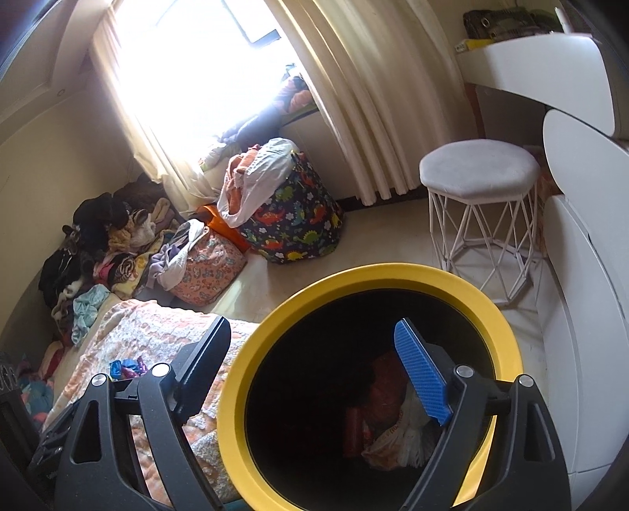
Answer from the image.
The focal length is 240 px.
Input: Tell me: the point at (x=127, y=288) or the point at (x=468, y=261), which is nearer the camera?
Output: The point at (x=468, y=261).
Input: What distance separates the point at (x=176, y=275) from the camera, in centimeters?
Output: 123.4 cm.
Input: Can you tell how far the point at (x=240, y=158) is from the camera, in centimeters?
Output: 106.8 cm.
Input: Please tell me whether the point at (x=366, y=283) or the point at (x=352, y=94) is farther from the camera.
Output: The point at (x=352, y=94).
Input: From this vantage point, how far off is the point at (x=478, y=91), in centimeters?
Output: 67.8 cm.
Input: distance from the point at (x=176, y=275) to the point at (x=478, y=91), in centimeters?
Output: 182.0 cm.
